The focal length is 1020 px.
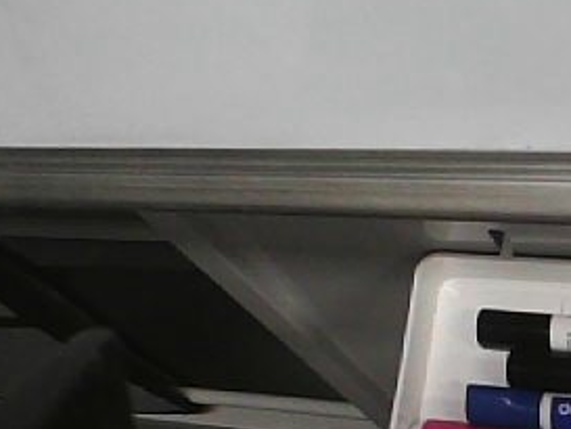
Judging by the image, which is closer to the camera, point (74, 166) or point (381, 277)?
point (74, 166)

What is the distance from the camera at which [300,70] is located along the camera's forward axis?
287 millimetres

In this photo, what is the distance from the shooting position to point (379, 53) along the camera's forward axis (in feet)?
0.896

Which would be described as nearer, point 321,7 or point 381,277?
point 321,7

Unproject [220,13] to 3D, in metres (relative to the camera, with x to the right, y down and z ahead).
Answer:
(-0.018, -0.057, 0.291)

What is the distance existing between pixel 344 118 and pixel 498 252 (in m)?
0.161

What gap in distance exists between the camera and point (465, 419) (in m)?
0.409

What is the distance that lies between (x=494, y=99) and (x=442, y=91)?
0.015 m

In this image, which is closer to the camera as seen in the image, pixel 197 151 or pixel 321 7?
pixel 321 7

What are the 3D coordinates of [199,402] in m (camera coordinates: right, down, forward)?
(-0.060, 0.134, 0.770)

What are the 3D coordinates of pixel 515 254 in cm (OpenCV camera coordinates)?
(9.5, 1.7, 42.1)

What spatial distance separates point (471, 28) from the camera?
25.8 centimetres

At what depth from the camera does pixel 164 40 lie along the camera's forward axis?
0.999ft

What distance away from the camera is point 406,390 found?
413 millimetres

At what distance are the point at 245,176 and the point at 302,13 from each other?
0.055 m

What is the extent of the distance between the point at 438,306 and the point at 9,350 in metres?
0.363

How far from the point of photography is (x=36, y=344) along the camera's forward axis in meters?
0.670

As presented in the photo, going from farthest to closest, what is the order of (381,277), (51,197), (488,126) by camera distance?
(381,277), (51,197), (488,126)

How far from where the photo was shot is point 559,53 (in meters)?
0.249

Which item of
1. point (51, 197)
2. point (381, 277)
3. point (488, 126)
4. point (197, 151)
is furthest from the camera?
point (381, 277)

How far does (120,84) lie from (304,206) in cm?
7.0

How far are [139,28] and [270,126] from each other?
0.049m

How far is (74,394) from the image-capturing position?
0.104 metres
